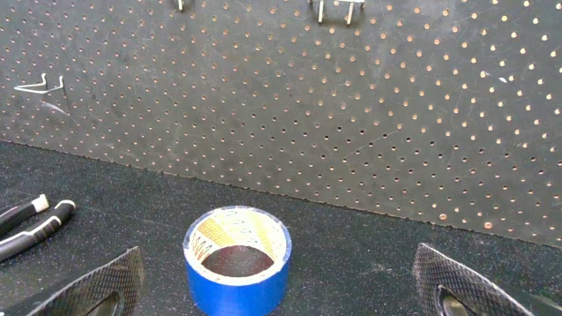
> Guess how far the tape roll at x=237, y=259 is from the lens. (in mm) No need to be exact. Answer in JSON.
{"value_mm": 287}
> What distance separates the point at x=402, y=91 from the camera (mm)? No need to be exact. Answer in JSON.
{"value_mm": 303}
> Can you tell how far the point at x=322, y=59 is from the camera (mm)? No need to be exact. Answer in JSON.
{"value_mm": 308}
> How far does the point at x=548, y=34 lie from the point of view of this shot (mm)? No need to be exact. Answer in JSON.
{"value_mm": 259}
